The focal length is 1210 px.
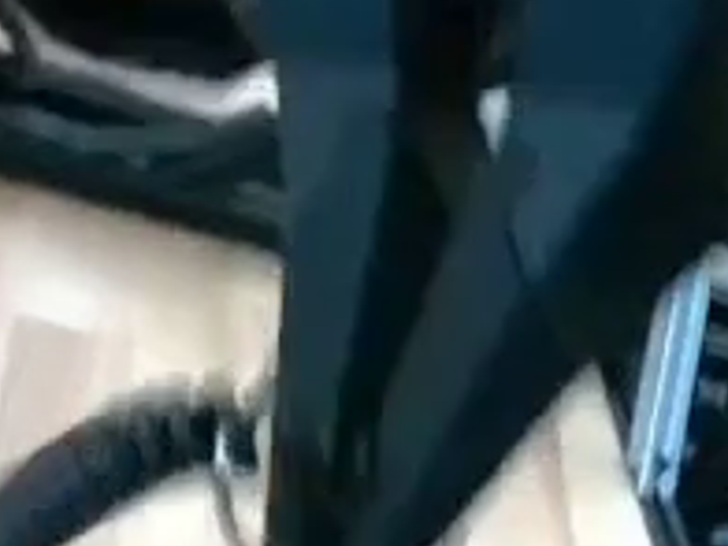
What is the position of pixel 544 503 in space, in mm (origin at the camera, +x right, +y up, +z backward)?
(79, -101, -523)

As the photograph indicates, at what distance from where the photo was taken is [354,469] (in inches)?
5.35

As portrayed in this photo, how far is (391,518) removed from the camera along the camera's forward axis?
13.0 cm

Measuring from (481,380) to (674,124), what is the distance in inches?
1.49

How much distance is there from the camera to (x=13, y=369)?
0.473 metres

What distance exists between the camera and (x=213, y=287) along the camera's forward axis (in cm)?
55.5

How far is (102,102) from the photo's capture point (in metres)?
0.596

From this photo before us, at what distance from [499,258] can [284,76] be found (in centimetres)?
3.7

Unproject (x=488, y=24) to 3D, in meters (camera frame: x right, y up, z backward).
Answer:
(0.018, 0.034, -0.173)

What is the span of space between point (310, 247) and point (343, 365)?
0.050ft

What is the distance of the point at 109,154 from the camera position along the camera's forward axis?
561mm

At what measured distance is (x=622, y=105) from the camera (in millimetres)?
133

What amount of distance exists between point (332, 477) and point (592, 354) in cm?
3.6

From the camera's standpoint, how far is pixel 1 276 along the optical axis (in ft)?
1.671

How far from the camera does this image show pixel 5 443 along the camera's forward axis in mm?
442

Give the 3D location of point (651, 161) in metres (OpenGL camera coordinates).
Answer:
(0.033, 0.013, -0.138)

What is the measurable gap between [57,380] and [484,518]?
173 millimetres

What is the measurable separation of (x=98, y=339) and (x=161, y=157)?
10.0 cm
